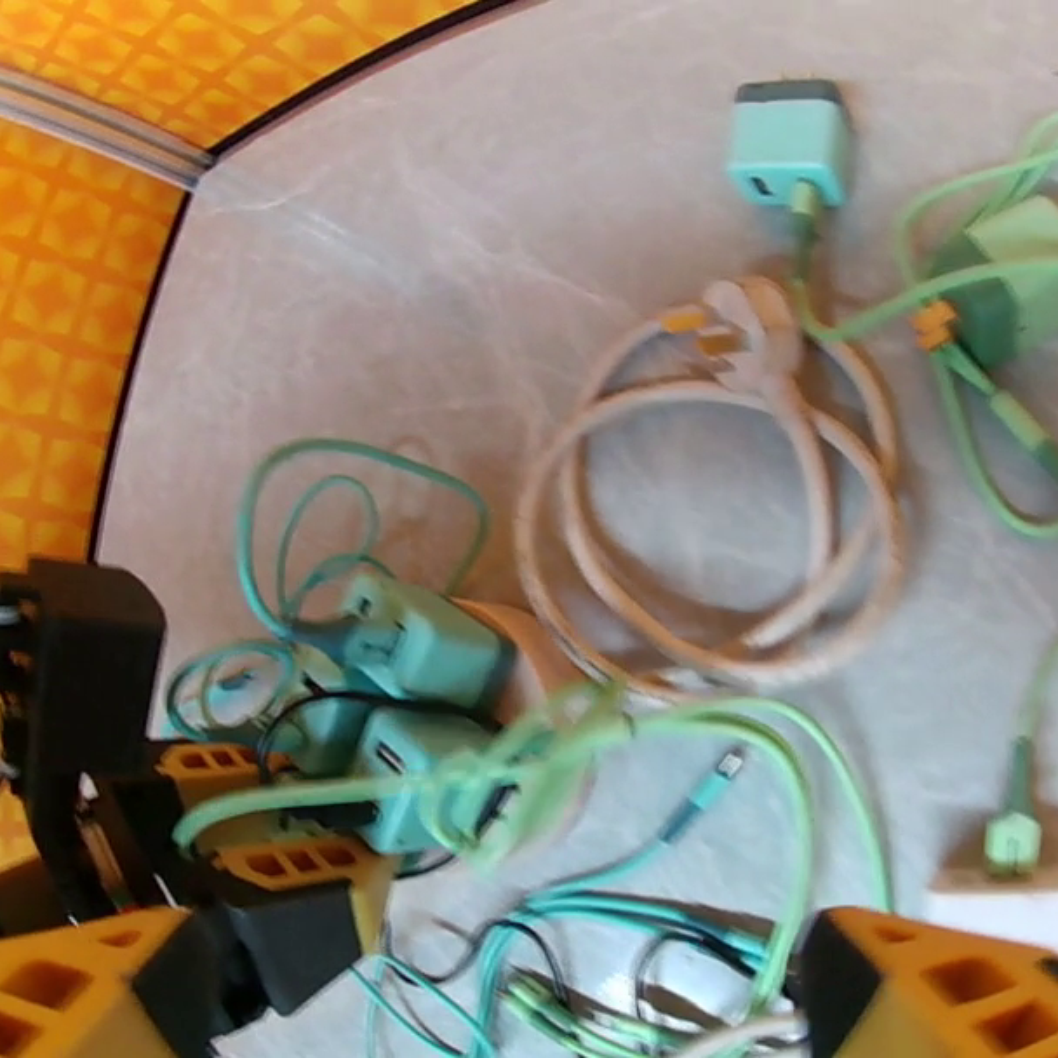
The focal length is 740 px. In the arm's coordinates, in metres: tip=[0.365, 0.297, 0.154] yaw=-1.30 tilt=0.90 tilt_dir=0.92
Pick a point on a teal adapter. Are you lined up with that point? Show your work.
Teal adapter: at (792, 129)
Where the gripper would land if lowered vertically: (801, 803)
Gap right in the image ≈ 0.035 m
Gap up in the image ≈ 0.215 m
Image right, in the arm's axes = (cos(yaw), sin(yaw)) = (cos(-1.30), sin(-1.30)) = (0.267, -0.964)
Image up, in the arm's axes = (-sin(yaw), cos(yaw)) = (0.964, 0.267)
Move = gap right · image right + gap up · image up = 0.035 · (0.267, -0.964) + 0.215 · (0.964, 0.267) = (0.217, 0.024) m
New position = tip + move = (0.365, 0.297) + (0.217, 0.024) = (0.582, 0.321) m
Distance to move = √(0.217² + 0.024²) = 0.218 m
Lined up (within 0.02 m)? 0.218 ≥ 0.02, so no
